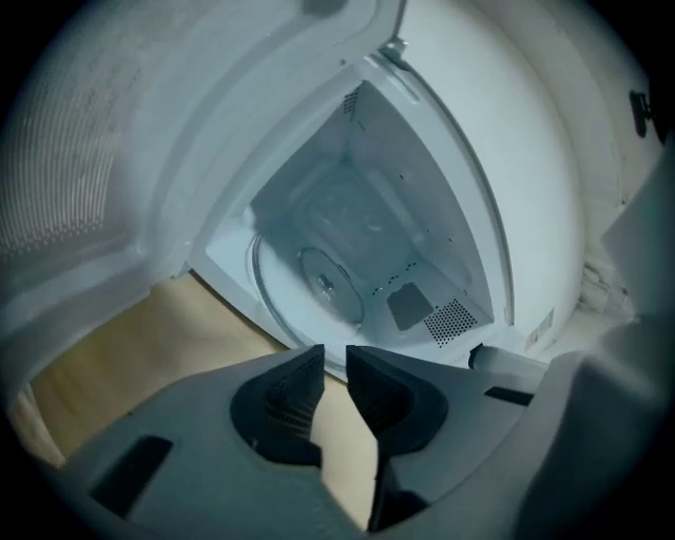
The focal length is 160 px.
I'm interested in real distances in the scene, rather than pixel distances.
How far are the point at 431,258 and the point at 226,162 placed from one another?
36.5 cm

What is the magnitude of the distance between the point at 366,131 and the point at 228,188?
142 millimetres

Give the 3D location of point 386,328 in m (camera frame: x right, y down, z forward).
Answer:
(0.094, 0.114, 0.284)

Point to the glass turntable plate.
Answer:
(315, 280)

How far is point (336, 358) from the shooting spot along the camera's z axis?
17.4 cm

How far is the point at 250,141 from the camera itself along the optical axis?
6.8 centimetres

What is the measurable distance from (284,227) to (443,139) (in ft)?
0.895

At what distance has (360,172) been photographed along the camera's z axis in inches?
11.53

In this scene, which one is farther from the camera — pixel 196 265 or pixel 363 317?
pixel 363 317

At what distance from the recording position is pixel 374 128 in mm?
114

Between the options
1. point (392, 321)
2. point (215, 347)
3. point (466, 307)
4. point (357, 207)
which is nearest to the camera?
point (215, 347)

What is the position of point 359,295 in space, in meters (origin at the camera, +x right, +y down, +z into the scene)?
(0.053, 0.065, 0.376)

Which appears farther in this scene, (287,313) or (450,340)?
(450,340)

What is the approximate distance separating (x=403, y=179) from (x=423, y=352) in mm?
246

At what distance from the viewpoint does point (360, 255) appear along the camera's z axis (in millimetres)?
393

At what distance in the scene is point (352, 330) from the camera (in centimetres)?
25.6

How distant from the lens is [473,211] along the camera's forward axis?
97mm

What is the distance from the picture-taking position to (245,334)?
14.9 cm
